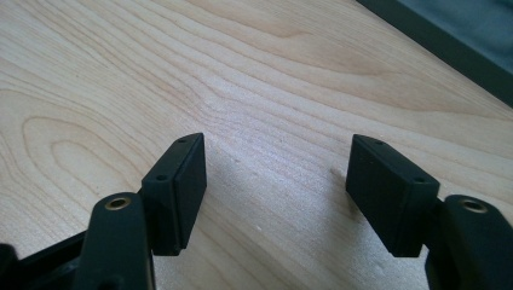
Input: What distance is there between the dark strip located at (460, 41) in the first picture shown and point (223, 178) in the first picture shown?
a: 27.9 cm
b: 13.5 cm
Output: b
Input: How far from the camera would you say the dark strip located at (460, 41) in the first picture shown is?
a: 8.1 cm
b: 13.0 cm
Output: b
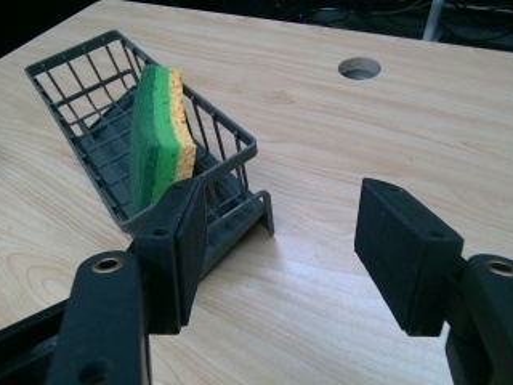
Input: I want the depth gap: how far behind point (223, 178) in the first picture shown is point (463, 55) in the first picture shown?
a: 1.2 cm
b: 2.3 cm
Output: b
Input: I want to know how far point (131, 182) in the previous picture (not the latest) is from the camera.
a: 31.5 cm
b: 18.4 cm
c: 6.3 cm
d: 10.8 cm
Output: d
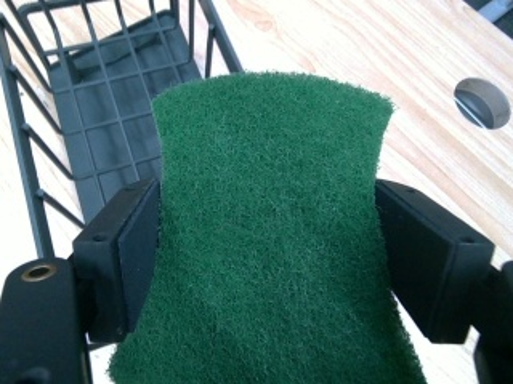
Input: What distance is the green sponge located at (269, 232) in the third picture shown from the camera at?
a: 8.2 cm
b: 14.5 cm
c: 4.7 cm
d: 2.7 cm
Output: a
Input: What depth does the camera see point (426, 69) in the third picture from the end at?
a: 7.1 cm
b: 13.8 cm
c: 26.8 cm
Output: b
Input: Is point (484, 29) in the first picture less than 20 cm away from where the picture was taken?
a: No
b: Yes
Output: b
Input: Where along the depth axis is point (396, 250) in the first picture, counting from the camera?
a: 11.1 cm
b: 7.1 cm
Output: b
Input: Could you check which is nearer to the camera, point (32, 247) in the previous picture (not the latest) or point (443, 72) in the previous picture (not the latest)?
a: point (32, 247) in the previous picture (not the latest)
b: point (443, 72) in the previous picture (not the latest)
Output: a
